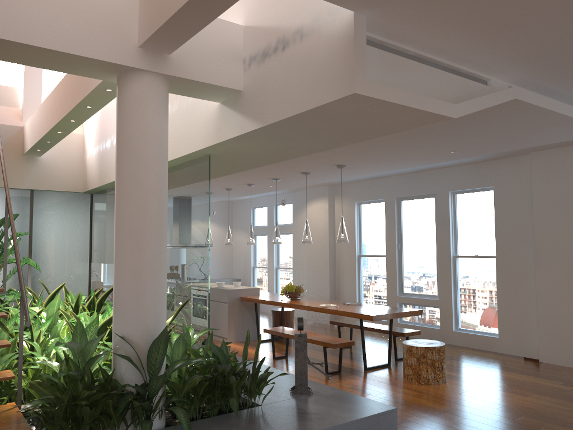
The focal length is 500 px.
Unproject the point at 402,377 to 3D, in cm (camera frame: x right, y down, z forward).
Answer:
(131, 184, 561)

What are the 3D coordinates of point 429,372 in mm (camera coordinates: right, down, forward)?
(1526, 1676, 5297)

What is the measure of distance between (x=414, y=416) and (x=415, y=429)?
0.30 meters

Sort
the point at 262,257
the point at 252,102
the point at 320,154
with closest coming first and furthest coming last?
the point at 252,102 → the point at 320,154 → the point at 262,257

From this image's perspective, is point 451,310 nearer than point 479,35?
No

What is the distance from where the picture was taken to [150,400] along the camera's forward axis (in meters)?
2.95

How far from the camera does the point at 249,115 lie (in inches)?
136

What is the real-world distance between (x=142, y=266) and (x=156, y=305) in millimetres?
261

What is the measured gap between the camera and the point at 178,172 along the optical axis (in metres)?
4.71

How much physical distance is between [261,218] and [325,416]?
8.92 m

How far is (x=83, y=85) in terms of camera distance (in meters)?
4.11

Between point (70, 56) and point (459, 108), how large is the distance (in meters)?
2.38

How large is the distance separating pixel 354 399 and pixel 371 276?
5.56 meters

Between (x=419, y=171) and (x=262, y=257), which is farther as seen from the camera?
(x=262, y=257)

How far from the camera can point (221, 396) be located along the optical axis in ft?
11.0

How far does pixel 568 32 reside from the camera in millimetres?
2909

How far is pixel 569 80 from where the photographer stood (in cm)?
375

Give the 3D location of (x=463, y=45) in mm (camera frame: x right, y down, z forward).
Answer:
(1097, -1052, 3084)

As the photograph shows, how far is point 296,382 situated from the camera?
3733 millimetres

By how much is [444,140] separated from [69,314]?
4004 mm

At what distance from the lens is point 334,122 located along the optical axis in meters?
3.20

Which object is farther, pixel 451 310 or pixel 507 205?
pixel 451 310

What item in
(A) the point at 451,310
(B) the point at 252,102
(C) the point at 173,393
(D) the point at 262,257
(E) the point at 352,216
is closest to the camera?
(C) the point at 173,393
